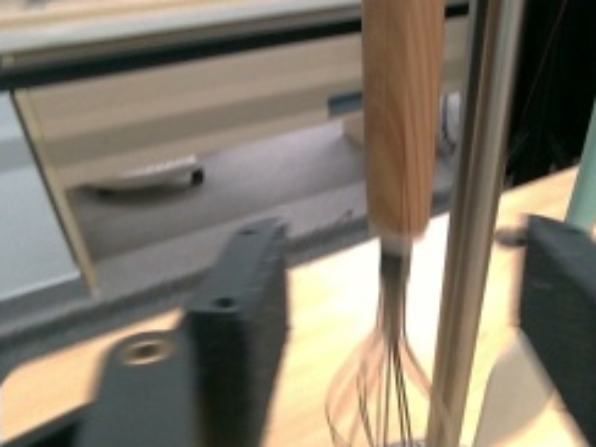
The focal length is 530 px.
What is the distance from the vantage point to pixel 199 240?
1732mm

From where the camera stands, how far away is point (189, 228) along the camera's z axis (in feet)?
5.878

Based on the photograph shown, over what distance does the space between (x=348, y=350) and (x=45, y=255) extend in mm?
1181

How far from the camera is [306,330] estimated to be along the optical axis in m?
0.522

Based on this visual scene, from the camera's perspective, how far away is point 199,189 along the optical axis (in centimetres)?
200.6

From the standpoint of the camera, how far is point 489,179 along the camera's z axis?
18.8 cm

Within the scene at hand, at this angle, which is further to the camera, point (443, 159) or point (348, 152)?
point (348, 152)

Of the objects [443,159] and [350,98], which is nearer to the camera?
[350,98]

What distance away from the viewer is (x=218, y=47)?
3.523ft

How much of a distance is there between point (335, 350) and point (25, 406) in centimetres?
27.1

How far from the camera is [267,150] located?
7.350 feet

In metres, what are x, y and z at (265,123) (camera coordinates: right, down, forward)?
(-0.092, -0.292, 1.567)

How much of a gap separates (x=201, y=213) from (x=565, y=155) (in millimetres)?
1207

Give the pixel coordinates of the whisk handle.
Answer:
[399,81]

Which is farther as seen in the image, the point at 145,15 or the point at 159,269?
the point at 159,269

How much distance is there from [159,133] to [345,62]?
57.6cm

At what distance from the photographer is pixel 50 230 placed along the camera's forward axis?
1.421m

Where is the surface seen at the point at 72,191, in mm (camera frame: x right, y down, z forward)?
(-800, -113, 1978)
